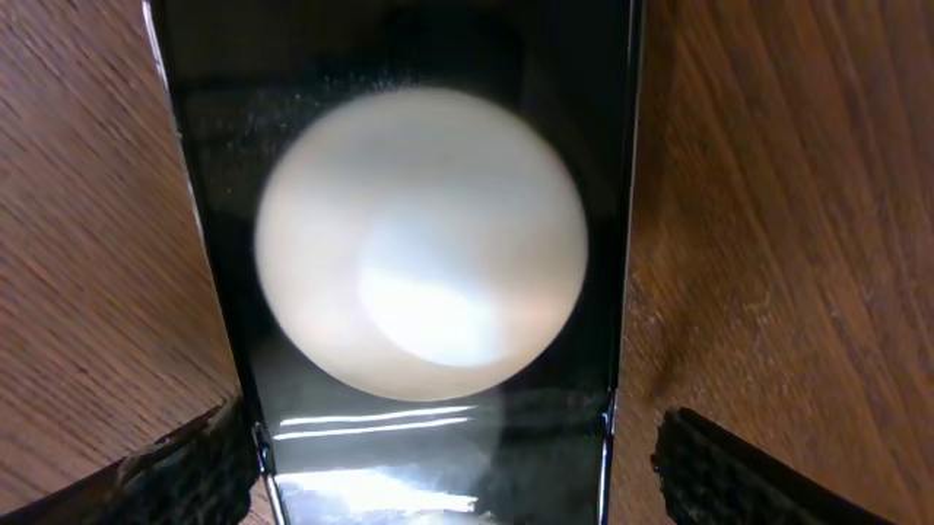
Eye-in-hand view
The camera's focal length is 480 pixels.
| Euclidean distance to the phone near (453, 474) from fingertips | 0.5 inches. |
